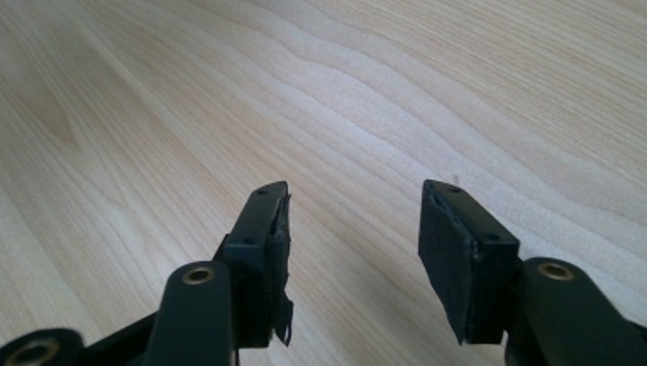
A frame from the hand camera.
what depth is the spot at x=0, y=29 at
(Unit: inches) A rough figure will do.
Its depth is about 9 inches.

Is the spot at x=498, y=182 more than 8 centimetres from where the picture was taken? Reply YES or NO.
YES

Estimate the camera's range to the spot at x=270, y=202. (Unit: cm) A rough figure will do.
The camera is 9 centimetres from the spot at x=270, y=202.

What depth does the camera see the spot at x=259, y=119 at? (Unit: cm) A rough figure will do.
17 centimetres or so.

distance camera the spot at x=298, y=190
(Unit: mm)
Roughly 155 millimetres from the viewpoint.

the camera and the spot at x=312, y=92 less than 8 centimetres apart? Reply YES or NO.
NO

